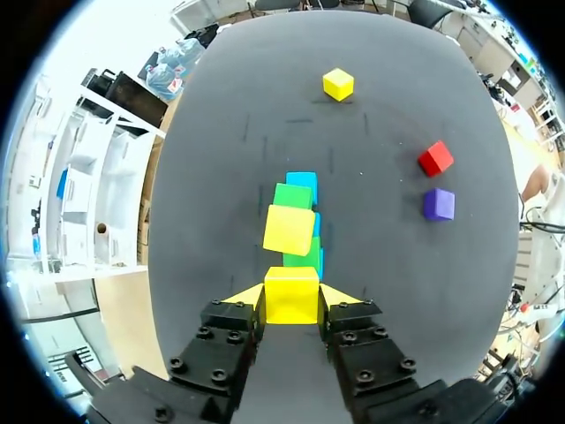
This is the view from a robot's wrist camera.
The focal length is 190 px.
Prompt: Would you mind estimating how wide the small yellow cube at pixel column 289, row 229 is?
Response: 31 mm

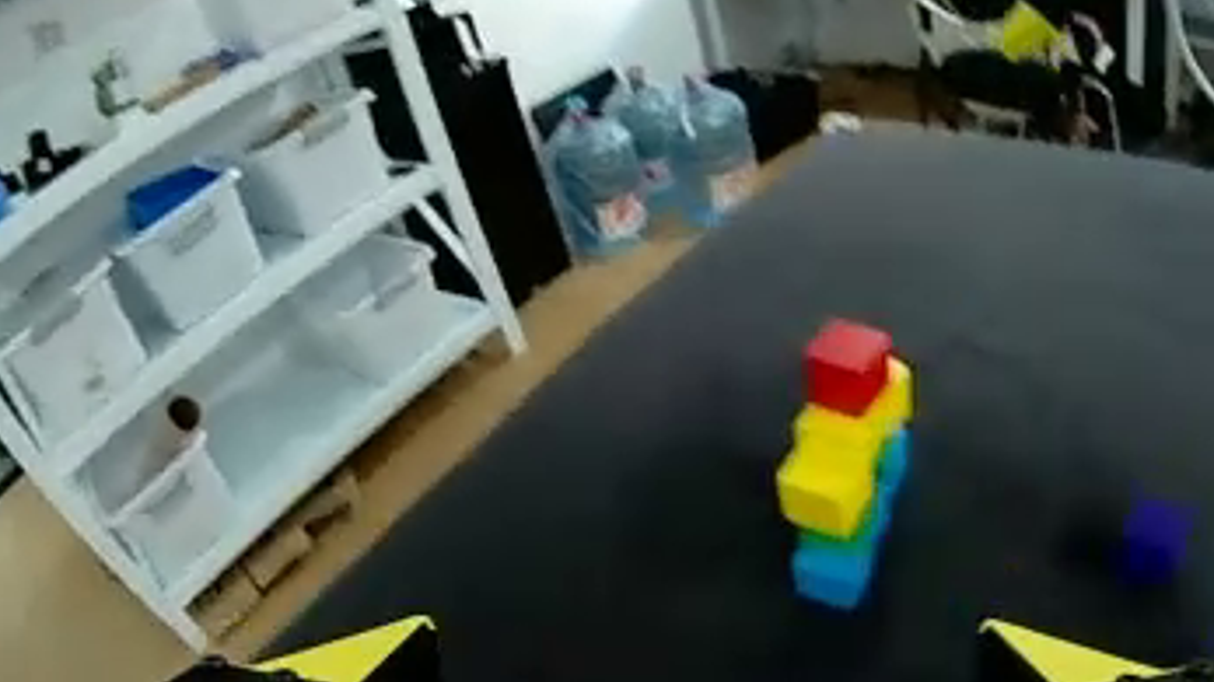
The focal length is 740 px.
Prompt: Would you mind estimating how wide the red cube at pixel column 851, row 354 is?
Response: 38 mm

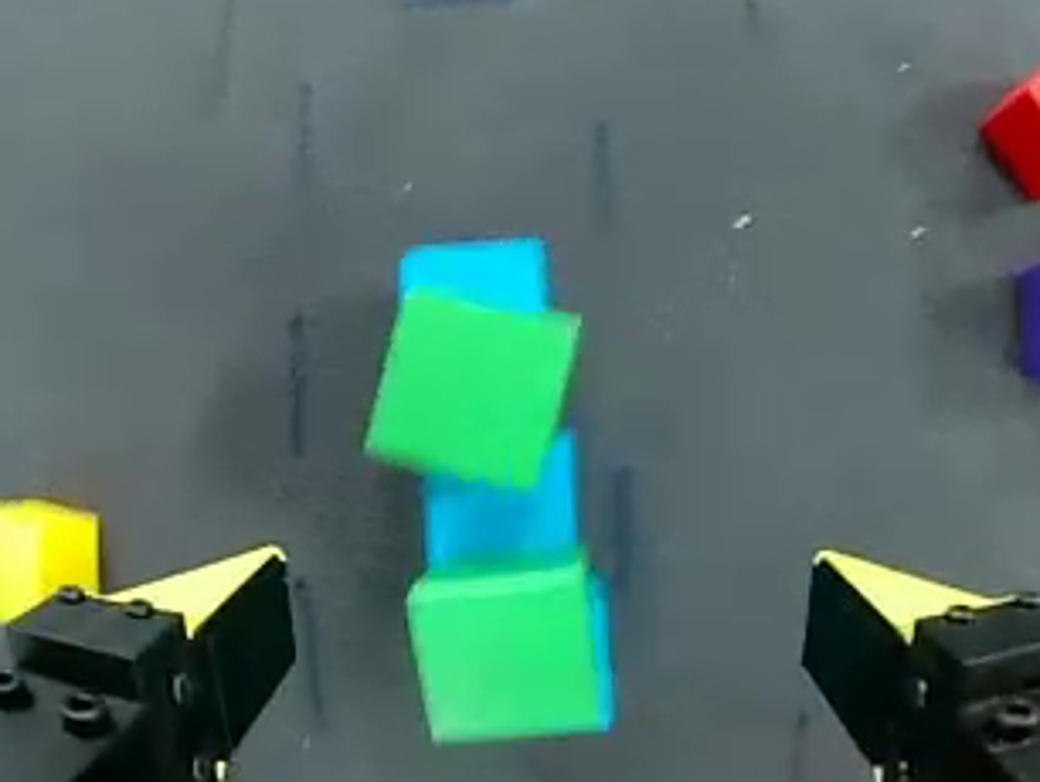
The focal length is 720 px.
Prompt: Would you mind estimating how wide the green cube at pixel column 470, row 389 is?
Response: 31 mm

